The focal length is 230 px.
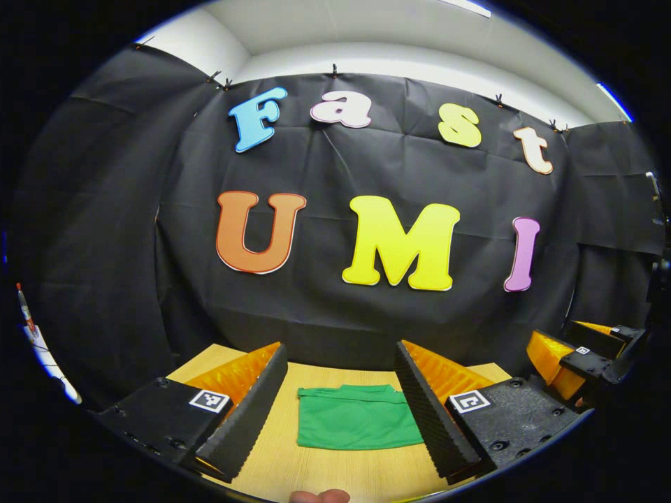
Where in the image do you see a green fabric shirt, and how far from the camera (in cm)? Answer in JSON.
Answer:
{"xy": [355, 419], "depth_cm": 39.5}

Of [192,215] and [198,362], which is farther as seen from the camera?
[192,215]

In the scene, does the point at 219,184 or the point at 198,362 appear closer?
the point at 198,362

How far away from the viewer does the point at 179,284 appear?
68.0 cm

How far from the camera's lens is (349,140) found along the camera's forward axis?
0.644 meters

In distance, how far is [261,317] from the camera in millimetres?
669

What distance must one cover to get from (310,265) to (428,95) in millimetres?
869

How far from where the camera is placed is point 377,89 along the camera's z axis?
0.635 metres

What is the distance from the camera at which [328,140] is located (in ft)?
2.132

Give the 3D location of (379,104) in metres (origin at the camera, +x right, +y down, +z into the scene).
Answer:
(0.153, -0.612, 0.637)

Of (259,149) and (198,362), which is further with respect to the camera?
(259,149)

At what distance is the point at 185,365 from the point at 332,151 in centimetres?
90.9

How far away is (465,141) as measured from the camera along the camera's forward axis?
0.615 metres

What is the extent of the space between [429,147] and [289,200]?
1.662 feet

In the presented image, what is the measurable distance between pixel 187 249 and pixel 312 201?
0.491 meters

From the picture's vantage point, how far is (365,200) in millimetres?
644

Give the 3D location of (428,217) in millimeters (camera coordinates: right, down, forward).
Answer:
(279, -118, 628)

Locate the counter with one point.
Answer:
(328, 475)

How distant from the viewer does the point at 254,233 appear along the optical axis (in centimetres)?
67.4
